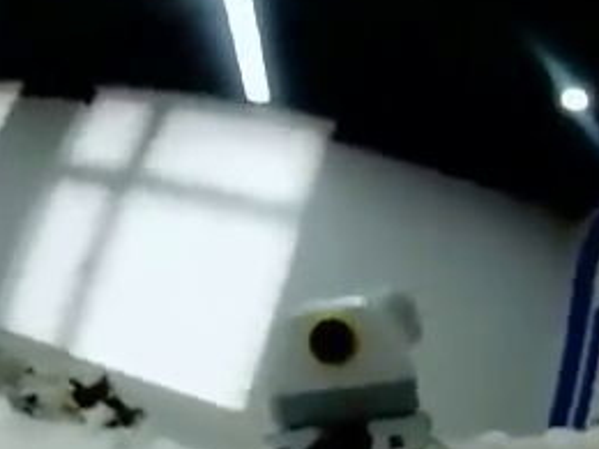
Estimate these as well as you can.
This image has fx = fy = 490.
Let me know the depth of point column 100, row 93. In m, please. 3.144
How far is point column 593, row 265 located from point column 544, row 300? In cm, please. 37.5
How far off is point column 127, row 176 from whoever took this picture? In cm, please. 290.7
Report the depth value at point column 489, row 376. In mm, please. 2466
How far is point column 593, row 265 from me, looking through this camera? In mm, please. 2407
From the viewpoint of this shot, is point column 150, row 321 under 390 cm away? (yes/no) yes
